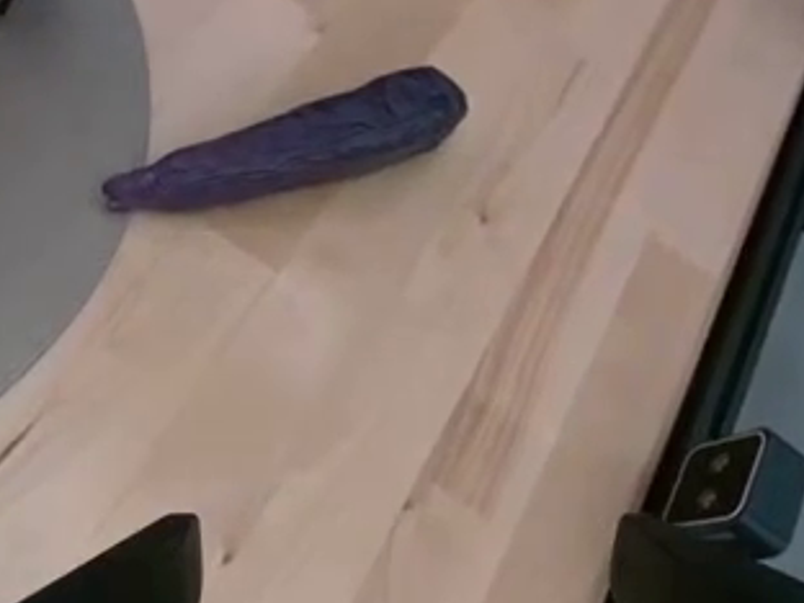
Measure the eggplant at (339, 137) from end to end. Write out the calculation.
Actual size ~ 15.1 cm
Edge pixels: (143, 207), (461, 94)
Apparent size = sqrt((461 - 143)**2 + (207 - 94)**2) = 337 px
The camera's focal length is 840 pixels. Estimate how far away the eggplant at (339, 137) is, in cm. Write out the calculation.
Distance from the camera = focal length * actual size / apparent size = 840 * 15.1 / 337 = 37.6 cm
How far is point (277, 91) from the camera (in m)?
0.384
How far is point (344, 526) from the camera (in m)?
0.325
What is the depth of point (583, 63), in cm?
45.2
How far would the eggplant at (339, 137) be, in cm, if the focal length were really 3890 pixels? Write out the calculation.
Distance from the camera = focal length * actual size / apparent size = 3890 * 15.1 / 337 = 174.3 cm
